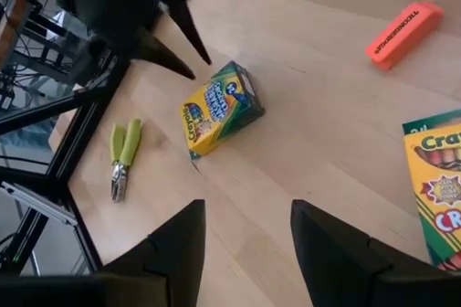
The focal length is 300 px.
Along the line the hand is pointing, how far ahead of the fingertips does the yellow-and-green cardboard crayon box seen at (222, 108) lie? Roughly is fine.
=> 25cm
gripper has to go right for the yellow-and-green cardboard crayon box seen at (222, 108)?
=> no
